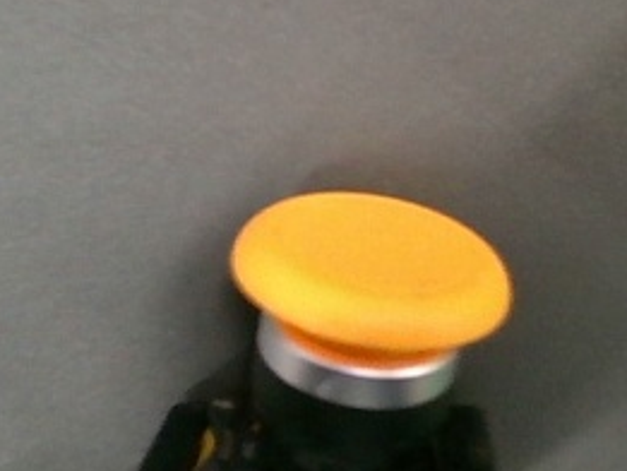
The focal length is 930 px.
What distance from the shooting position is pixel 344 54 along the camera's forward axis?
0.14 metres

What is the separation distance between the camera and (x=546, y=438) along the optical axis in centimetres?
16.7

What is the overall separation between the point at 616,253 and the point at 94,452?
0.10 m

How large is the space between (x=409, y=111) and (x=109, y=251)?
0.05m

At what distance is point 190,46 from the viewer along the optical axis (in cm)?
14.1

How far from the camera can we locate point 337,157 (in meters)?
0.15

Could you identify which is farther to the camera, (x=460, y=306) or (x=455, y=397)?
(x=455, y=397)

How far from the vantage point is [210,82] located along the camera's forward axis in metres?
0.14

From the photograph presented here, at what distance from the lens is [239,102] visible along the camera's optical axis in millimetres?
144

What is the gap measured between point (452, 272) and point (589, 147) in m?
0.03

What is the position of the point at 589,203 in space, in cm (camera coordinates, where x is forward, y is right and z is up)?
(15.0, 4.5, 0.5)

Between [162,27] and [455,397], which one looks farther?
[455,397]

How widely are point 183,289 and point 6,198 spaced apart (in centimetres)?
3.2

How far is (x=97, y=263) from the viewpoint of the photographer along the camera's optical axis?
6.05 inches

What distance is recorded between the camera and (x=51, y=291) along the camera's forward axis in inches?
6.12

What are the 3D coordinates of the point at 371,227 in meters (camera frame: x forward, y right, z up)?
(0.140, 0.009, 0.001)

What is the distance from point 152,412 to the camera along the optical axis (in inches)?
6.45

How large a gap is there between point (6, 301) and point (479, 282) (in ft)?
0.25

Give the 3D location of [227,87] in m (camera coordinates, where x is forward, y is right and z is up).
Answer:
(0.143, -0.013, 0.023)

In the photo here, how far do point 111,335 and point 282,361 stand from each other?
3.8 centimetres
